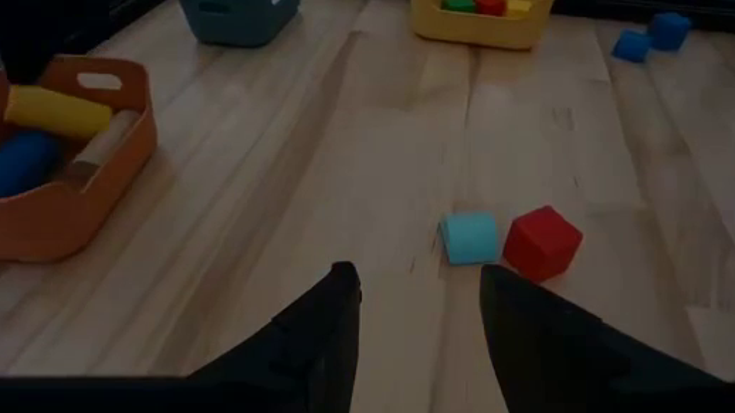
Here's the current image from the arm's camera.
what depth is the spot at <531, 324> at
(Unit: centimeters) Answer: 7.8 cm
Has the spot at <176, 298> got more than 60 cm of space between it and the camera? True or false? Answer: False
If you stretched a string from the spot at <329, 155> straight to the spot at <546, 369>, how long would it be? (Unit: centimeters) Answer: 29.2 cm
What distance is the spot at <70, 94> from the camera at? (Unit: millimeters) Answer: 345 mm
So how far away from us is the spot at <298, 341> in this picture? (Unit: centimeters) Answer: 6.8 cm
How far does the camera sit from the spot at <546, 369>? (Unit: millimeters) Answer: 73 mm
